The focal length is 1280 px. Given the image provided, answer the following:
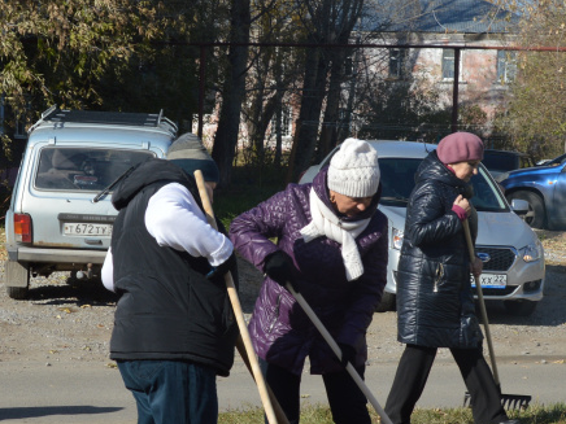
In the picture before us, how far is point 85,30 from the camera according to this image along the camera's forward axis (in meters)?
18.9

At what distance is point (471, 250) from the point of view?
7.64 metres

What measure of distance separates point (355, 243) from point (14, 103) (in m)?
14.1

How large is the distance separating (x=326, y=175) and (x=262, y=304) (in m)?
0.74

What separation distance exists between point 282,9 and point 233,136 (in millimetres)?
7213

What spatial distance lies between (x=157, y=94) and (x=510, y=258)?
552 inches

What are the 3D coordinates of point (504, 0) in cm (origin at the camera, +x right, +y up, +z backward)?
(433, 415, -2578)

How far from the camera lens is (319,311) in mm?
5677

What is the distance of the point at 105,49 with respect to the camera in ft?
65.9

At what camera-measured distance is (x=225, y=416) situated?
27.4ft

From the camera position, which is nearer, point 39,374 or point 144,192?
point 144,192

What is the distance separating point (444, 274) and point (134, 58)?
54.3 ft

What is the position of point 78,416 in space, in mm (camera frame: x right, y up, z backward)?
(-1359, -1364, -8387)

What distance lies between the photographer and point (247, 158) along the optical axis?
30.6m

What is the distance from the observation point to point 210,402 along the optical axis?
4.98m

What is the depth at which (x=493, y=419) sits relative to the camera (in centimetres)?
780

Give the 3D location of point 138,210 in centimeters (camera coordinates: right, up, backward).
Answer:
(-56, 0, -494)

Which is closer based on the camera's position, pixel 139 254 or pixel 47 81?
pixel 139 254

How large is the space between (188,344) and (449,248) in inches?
117

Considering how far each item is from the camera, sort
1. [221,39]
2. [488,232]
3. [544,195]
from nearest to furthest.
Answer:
[488,232] < [544,195] < [221,39]

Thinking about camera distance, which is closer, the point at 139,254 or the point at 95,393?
the point at 139,254

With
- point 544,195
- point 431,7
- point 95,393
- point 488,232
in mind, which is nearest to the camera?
point 95,393

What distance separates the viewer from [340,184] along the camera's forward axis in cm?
541
